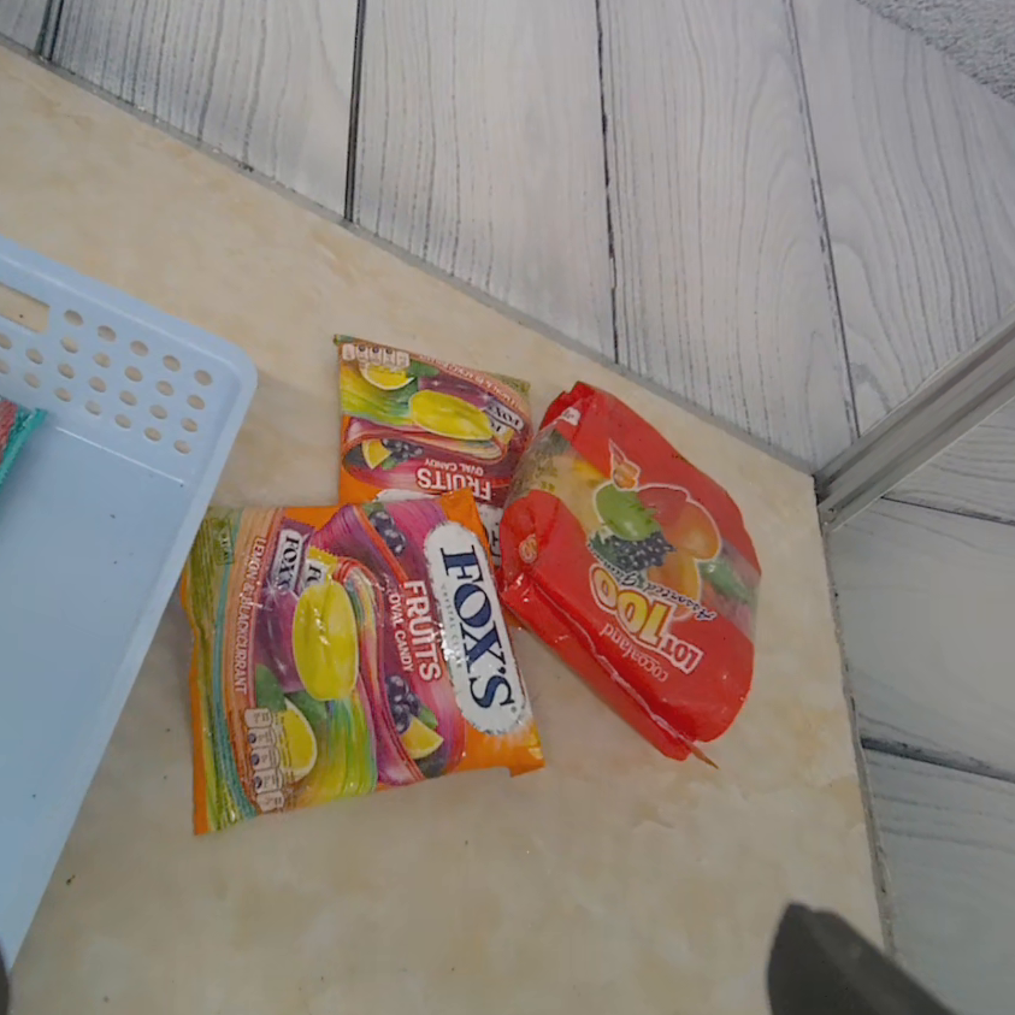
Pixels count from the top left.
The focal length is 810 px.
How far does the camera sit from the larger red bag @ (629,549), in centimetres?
Close to 40.9 centimetres.
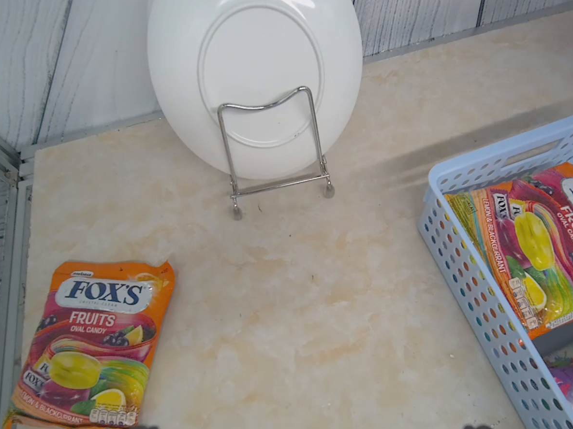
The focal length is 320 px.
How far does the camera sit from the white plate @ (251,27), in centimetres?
Close to 26.6 centimetres.
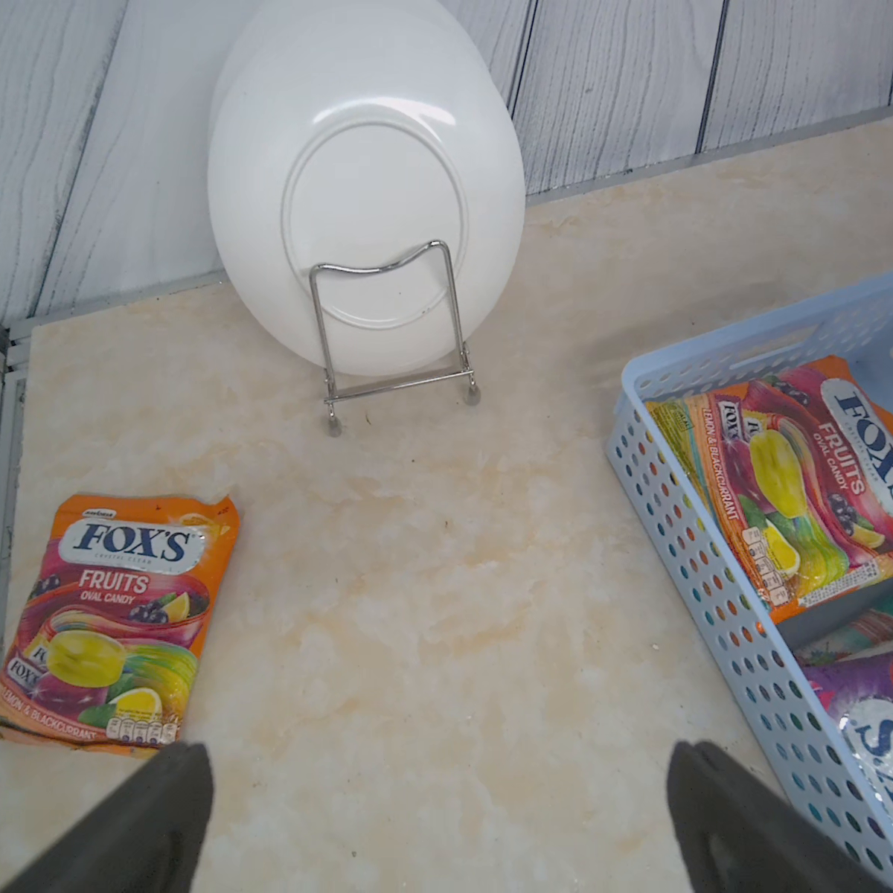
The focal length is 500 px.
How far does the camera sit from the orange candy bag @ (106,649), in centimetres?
Close to 30.9 centimetres.
